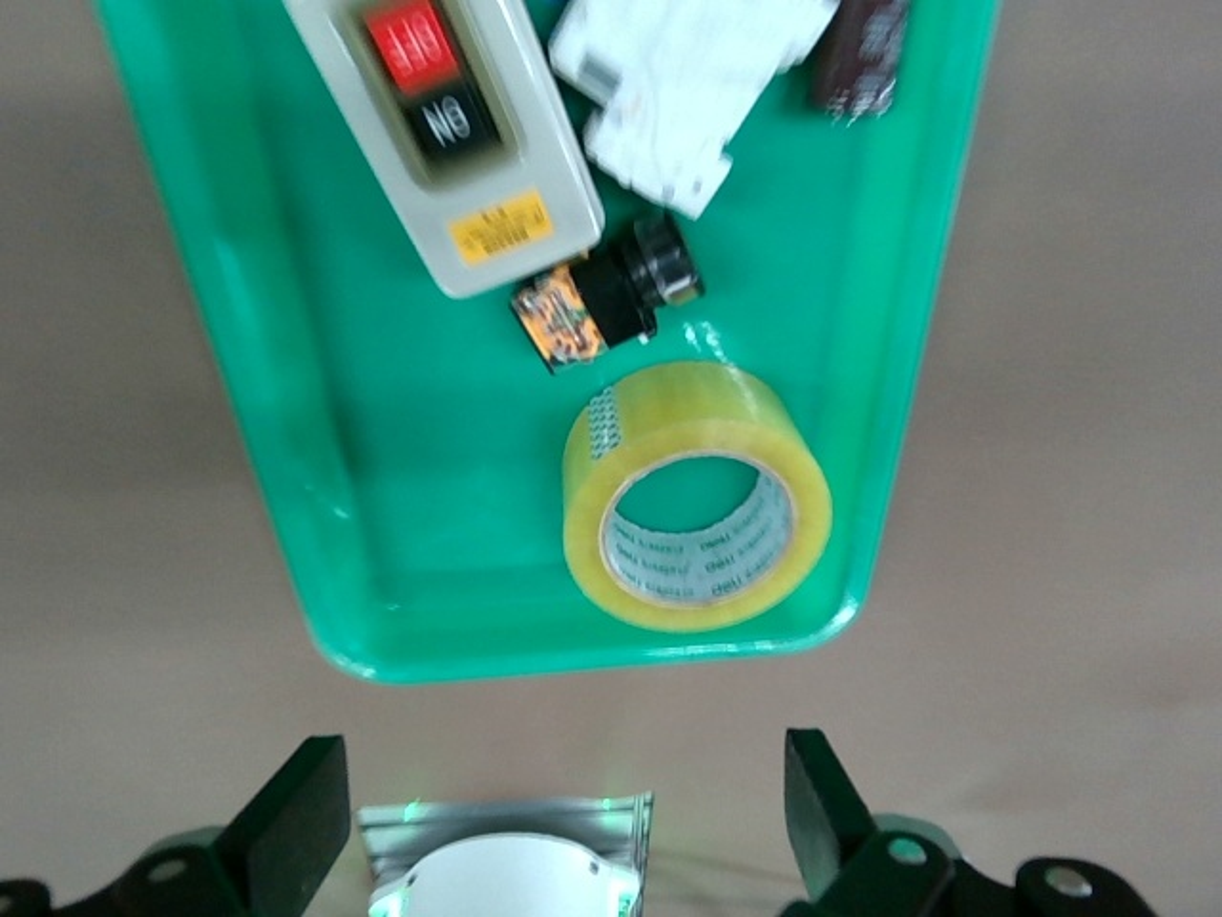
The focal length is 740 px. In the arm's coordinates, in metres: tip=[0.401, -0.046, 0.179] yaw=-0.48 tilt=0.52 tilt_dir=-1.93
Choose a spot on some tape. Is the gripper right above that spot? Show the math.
Tape: pixel (715, 577)
Going straight down, the gripper lands at: (558, 373)
Error right in the picture: about 0.065 m
Error up in the picture: about -0.091 m
Picture right, in the arm's axes = (cos(yaw), sin(yaw)) = (cos(-0.48), sin(-0.48)) = (0.887, -0.462)
Picture up, in the arm's axes = (-sin(yaw), cos(yaw)) = (0.462, 0.887)
Move = error right * picture right + error up * picture up = 0.065 * (0.887, -0.462) + (-0.091) * (0.462, 0.887) = (0.016, -0.111) m
Target = tip + move = (0.401, -0.046) + (0.016, -0.111) = (0.417, -0.157) m
Length of the move = sqrt(0.016^2 + (-0.111)^2) = 0.112 m
Lined up (within 0.02 m)? 0.112 >= 0.02, so no
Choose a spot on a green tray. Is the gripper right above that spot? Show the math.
Green tray: pixel (405, 421)
Going straight down, the gripper lands at: (558, 373)
Error right in the picture: about -0.066 m
Error up in the picture: about -0.018 m
Picture right, in the arm's axes = (cos(yaw), sin(yaw)) = (cos(-0.48), sin(-0.48)) = (0.887, -0.462)
Picture up, in the arm's axes = (-sin(yaw), cos(yaw)) = (0.462, 0.887)
Move = error right * picture right + error up * picture up = -0.066 * (0.887, -0.462) + (-0.018) * (0.462, 0.887) = (-0.067, 0.015) m
Target = tip + move = (0.401, -0.046) + (-0.067, 0.015) = (0.334, -0.031) m
Length of the move = sqrt((-0.067)^2 + 0.015^2) = 0.069 m
Lined up (within 0.02 m)? 0.069 >= 0.02, so no
